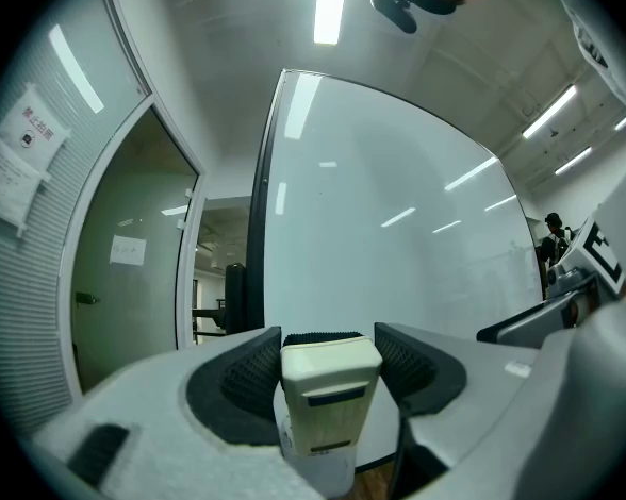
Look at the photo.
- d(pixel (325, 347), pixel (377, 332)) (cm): 3
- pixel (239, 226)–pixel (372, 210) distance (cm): 365
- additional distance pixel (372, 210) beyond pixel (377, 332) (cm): 14
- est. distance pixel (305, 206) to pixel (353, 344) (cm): 17
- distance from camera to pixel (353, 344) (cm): 7
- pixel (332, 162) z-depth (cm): 24
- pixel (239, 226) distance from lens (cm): 340
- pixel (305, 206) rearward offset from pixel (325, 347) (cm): 14
